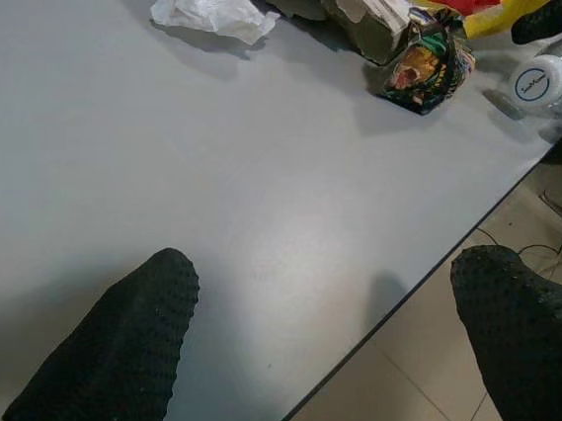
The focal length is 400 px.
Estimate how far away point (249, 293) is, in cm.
11.4
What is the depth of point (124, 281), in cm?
7.9
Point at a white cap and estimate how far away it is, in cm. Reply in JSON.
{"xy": [541, 79], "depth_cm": 22.6}
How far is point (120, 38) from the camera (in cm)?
15.4
